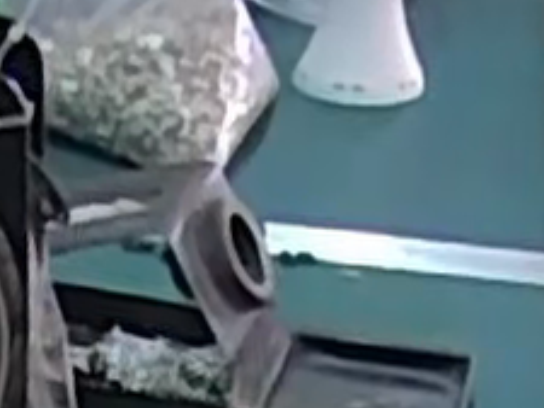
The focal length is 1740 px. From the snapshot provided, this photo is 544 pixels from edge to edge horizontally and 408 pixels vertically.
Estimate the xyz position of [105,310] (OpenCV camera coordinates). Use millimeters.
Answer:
(-59, 38, 612)

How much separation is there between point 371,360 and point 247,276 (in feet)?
0.220

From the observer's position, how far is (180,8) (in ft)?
2.569

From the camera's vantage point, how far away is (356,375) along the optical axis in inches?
23.33

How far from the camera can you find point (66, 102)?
775mm

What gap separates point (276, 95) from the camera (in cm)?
85.7

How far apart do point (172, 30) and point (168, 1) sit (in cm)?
1.5

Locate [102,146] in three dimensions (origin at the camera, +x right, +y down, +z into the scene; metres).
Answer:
(-0.076, -0.026, 0.777)

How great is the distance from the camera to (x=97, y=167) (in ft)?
2.594

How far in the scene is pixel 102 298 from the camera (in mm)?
610

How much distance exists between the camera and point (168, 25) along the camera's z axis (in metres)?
0.777

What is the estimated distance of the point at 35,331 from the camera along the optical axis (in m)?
0.473

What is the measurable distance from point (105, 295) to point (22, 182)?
0.168 meters

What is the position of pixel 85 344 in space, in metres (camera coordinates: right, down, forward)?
(-0.066, 0.050, 0.615)

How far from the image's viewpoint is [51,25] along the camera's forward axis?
815 mm

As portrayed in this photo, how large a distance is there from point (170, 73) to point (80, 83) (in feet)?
0.136
